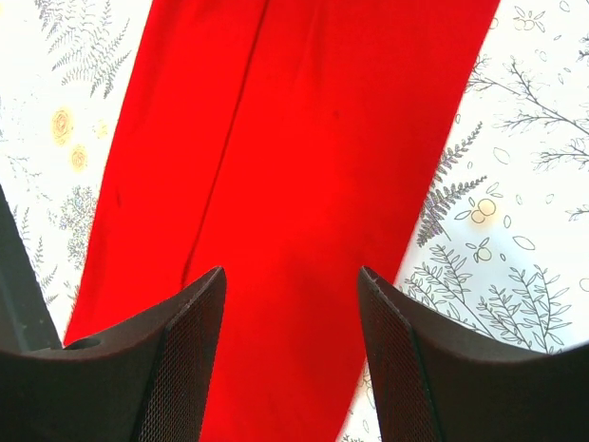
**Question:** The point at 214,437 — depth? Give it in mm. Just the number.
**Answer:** 258

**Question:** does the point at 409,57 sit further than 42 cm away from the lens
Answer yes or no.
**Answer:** No

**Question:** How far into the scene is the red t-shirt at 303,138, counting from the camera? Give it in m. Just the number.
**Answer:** 0.232

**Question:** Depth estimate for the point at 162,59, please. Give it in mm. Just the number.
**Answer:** 283

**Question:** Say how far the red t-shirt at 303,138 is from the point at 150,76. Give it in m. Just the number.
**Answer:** 0.142

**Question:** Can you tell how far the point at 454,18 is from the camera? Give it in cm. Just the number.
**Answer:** 19.6

